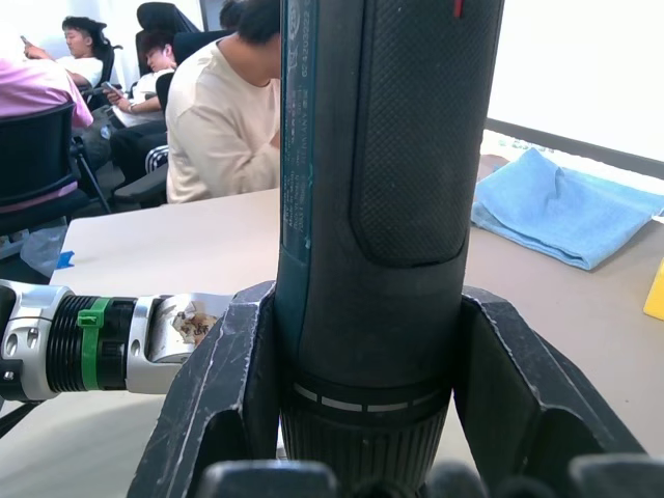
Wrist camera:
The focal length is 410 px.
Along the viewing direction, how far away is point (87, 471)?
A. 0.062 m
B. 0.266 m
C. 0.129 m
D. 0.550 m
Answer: B. 0.266 m
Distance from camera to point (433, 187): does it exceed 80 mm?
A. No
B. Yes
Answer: A. No
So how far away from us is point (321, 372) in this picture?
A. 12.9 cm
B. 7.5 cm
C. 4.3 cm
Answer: B. 7.5 cm
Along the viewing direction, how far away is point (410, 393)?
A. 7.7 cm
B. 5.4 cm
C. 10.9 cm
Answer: A. 7.7 cm
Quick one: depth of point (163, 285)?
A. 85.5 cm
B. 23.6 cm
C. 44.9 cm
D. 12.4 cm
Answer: C. 44.9 cm
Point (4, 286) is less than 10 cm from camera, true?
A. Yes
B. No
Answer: B. No
